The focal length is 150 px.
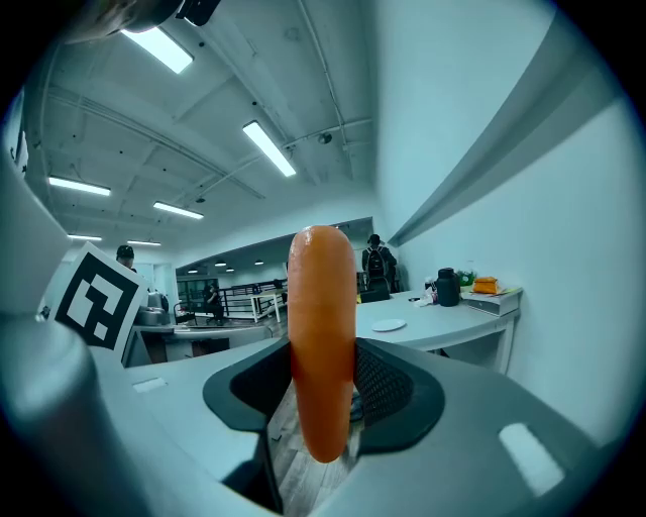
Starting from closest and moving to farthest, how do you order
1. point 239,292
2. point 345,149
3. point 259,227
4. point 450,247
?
point 450,247, point 345,149, point 259,227, point 239,292

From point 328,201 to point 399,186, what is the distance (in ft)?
6.675

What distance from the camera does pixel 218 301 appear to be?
3.575 m

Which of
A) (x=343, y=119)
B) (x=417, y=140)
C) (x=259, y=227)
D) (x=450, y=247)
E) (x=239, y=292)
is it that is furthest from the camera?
(x=239, y=292)

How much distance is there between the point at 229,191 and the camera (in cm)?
322.6

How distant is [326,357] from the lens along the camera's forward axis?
0.087 meters

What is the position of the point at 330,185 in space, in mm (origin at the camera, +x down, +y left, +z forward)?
(-1728, -155, 3341)

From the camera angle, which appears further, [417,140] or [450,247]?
[450,247]

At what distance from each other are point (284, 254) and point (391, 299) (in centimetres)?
375.6

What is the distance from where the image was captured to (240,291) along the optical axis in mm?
4497

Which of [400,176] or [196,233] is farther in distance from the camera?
[196,233]

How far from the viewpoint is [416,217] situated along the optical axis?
140.7 centimetres

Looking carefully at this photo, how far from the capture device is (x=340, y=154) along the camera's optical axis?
259.9cm

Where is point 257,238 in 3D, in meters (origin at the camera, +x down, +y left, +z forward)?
(-0.526, 1.678, 3.682)

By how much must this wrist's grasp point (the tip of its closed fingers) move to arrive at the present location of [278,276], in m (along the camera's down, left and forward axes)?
(0.456, 1.389, 4.414)

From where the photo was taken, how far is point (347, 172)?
318.9 centimetres

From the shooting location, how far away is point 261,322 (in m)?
3.451

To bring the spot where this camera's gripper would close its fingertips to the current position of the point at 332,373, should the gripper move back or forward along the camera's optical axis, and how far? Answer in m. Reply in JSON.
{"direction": "back", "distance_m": 0.020}

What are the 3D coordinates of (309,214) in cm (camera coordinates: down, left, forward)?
(-103.5, 33.5, 342.2)

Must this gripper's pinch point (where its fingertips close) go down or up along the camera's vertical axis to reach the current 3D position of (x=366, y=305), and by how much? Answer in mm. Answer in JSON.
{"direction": "down", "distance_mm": 314}

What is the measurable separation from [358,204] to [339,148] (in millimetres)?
1214

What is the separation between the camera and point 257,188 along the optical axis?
10.989ft

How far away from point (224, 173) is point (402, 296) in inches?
140.56

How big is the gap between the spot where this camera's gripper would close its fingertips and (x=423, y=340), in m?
0.612

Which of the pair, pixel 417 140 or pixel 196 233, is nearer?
pixel 417 140

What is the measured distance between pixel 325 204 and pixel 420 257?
2.366 m

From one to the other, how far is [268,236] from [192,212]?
181.6 cm
